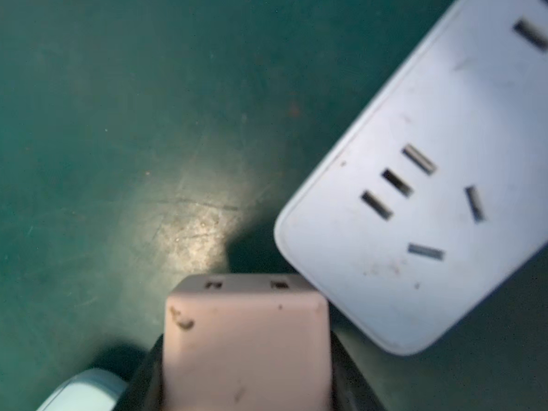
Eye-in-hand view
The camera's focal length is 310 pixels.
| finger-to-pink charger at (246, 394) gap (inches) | 1.0 |
